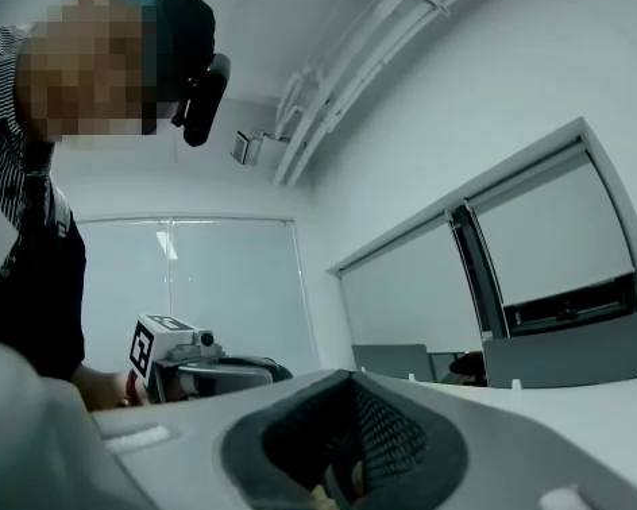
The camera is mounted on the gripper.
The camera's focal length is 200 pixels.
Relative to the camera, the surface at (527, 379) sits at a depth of 1.6 feet.
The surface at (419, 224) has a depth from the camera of 4.2 feet.
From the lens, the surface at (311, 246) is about 7.2 feet away.
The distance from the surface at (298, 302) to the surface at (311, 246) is 2.0 feet.
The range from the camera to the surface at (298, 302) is 6.3 feet.
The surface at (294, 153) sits 6.1 feet from the camera.
